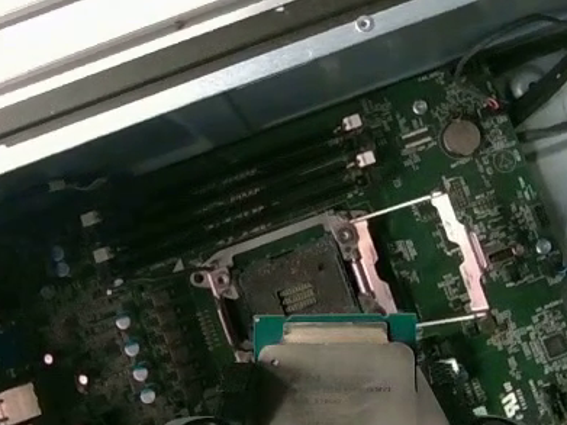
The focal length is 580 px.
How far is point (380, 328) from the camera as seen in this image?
170 mm

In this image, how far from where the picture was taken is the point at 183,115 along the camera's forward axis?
0.771 feet

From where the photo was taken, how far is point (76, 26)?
34.8 centimetres

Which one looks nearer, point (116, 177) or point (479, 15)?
point (479, 15)

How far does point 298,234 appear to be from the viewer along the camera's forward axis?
0.32m

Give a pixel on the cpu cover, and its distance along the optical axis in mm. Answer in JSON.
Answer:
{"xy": [464, 247], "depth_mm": 272}

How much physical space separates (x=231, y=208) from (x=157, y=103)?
15.1 centimetres

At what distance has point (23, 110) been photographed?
0.564ft

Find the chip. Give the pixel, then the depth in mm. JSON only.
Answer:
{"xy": [335, 414], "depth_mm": 158}

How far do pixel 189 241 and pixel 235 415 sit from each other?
19.2cm

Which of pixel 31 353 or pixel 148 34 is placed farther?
pixel 148 34

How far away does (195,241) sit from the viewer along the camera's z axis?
319 mm

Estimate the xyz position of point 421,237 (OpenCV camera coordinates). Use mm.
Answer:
(75, 13, 313)

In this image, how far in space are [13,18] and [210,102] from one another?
0.668 feet

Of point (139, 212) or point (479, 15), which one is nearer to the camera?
point (479, 15)

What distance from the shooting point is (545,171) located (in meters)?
0.32

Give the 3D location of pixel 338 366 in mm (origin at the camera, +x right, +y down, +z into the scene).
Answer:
(15, 42, 161)

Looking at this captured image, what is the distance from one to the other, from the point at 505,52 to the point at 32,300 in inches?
11.83

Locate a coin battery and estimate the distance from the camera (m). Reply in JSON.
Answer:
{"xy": [461, 137], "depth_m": 0.305}

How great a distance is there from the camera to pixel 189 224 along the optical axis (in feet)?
1.05
